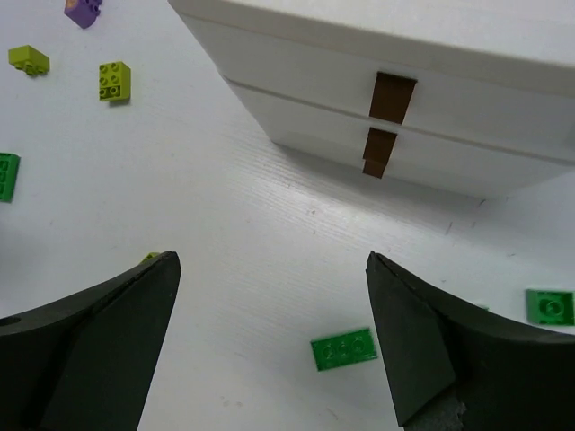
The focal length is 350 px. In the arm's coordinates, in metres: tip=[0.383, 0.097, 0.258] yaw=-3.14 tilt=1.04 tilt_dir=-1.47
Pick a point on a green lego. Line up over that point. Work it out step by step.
Green lego: pixel (352, 347)
Where the gripper would land: (320, 268)
Offset right in the picture: about 0.034 m
Offset up in the picture: about -0.082 m
Picture right, in the arm's axes = (cos(yaw), sin(yaw)) = (cos(-3.14), sin(-3.14)) = (-1.000, -0.002)
Picture up, in the arm's axes = (-sin(yaw), cos(yaw)) = (0.002, -1.000)
Move = offset right * picture right + offset up * picture up = 0.034 * (-1.000, -0.002) + (-0.082) * (0.002, -1.000) = (-0.034, 0.082) m
Target = tip + move = (0.383, 0.097) + (-0.034, 0.082) = (0.349, 0.179) m
Distance to move = sqrt((-0.034)^2 + 0.082^2) = 0.089 m
Lined up before moving (within 0.02 m)? 0.089 >= 0.02, so no
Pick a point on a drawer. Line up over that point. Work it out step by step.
Drawer: pixel (527, 123)
Where the gripper would land: (320, 268)
Offset right in the picture: about 0.122 m
Offset up in the picture: about 0.070 m
Picture right, in the arm's axes = (cos(yaw), sin(yaw)) = (cos(-3.14), sin(-3.14)) = (-1.000, -0.002)
Picture up, in the arm's axes = (-sin(yaw), cos(yaw)) = (0.002, -1.000)
Move = offset right * picture right + offset up * picture up = 0.122 * (-1.000, -0.002) + 0.070 * (0.002, -1.000) = (-0.122, -0.070) m
Target = tip + move = (0.383, 0.097) + (-0.122, -0.070) = (0.261, 0.027) m
Distance to move = sqrt((-0.122)^2 + (-0.070)^2) = 0.141 m
Lined up before moving (within 0.02 m)? 0.141 >= 0.02, so no
